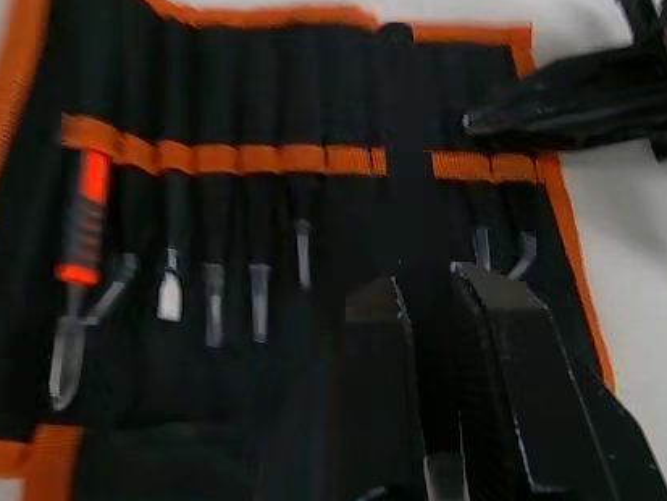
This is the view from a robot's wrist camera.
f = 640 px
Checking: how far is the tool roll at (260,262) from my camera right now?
About 21.1cm.
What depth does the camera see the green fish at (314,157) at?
Not visible.
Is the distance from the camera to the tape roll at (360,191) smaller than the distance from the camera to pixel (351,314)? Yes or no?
Tape roll not found.
